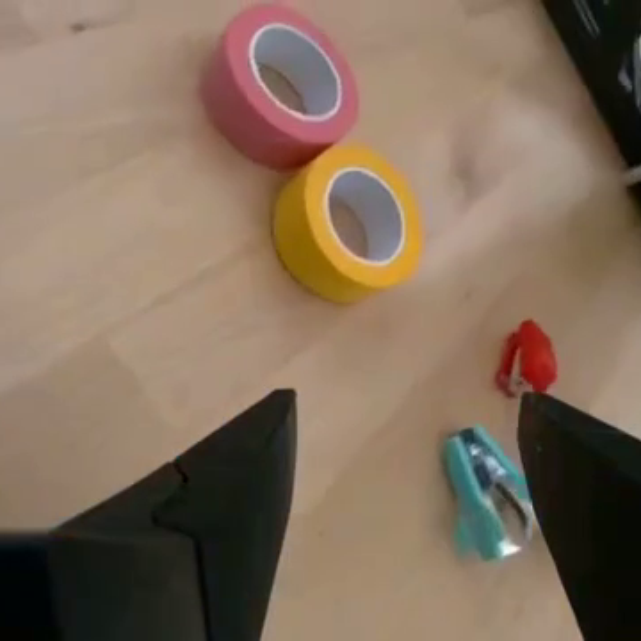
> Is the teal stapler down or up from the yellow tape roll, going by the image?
down
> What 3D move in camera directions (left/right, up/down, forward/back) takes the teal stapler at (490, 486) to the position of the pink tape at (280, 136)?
3.5 in to the left, 5.7 in up and 1.4 in back
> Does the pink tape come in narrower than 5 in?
yes
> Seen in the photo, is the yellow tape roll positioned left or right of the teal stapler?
left
